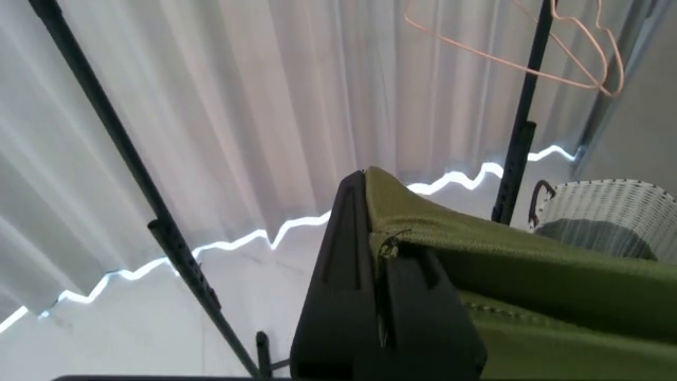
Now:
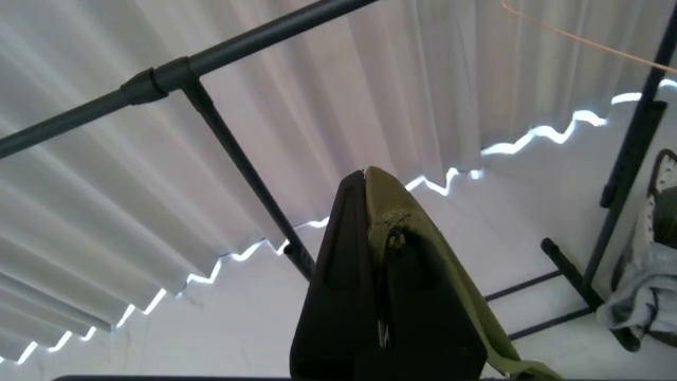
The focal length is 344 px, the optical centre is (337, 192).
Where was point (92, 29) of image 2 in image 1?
out of view
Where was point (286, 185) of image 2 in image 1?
[196, 197]
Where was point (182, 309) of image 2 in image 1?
[45, 332]
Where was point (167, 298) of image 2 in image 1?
[27, 318]
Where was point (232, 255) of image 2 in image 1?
[122, 272]
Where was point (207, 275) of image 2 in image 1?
[86, 293]
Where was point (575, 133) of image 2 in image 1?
[484, 182]
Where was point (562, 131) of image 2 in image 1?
[472, 178]
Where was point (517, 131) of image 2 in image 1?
[434, 172]
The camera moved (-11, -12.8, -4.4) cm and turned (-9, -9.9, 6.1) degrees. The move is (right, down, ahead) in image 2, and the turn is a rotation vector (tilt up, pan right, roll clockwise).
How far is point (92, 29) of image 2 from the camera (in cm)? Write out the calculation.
Match in image 1: out of view, so can't triangulate
Depth by eye ≈ 90.6 cm
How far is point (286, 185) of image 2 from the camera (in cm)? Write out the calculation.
Match in image 1: (196, 197)
Lens distortion: small
With the camera's turn undone = (196, 197) rotated by (9, 9.9, -6.1) degrees = (259, 155)
Parallax in y = 155 − 185 = -30 px
Pixels from centre = 155 − 192 = -37 px
Depth = (focal length × move down − pixels from centre × move ahead) / parallax = (344 × (-12.8) − (-37) × (-4.4)) / (-30) = (-4403.2 − 162.8) / (-30) = -4566 / (-30) = 152.2 cm
